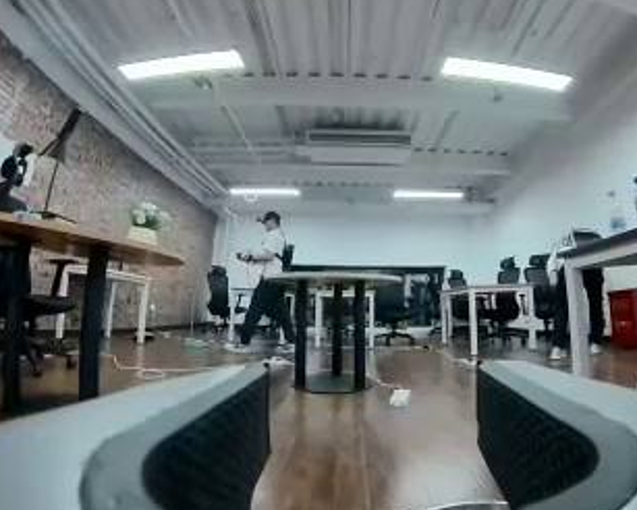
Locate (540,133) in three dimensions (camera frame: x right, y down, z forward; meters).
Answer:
(3.175, -1.722, 3.590)

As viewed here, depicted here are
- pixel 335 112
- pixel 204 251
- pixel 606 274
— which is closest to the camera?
pixel 606 274

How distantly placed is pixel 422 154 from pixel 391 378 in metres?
3.741

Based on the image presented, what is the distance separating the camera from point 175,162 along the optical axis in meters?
4.635

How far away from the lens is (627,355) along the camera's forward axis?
1841 mm

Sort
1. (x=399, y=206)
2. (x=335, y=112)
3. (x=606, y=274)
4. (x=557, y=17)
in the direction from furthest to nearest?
(x=399, y=206)
(x=335, y=112)
(x=606, y=274)
(x=557, y=17)

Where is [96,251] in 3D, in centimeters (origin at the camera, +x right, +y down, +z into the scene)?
(-87.0, 0.7, 114.4)

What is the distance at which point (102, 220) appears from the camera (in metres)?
3.507

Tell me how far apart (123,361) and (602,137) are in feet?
16.685

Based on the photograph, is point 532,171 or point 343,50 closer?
point 343,50

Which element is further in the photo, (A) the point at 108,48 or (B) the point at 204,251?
(B) the point at 204,251

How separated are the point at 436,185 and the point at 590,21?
3.576 m

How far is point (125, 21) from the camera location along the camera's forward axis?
2.379m

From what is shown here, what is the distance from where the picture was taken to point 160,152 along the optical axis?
4307 millimetres

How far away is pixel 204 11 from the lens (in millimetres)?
2345

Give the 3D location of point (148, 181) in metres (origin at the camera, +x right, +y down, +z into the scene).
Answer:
(-2.503, -1.009, 4.347)

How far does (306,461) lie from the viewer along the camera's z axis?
103.4 centimetres

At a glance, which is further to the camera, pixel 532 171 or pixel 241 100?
pixel 532 171

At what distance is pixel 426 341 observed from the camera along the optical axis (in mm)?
4631

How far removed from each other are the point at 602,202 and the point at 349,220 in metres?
3.855

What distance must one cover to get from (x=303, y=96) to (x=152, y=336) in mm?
3453

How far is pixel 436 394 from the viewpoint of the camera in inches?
70.17

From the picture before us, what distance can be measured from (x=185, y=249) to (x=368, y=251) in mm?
3233
